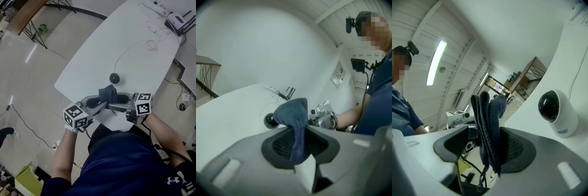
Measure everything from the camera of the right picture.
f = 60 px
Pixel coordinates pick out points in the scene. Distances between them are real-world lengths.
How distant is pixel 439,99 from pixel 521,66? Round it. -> 12 feet
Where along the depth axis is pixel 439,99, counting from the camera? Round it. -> 7 feet
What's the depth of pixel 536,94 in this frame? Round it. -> 1 foot
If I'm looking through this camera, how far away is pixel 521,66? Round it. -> 6 feet
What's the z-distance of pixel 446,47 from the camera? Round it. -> 4 feet
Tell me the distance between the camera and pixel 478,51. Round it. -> 8 feet
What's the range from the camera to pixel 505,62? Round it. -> 8 feet
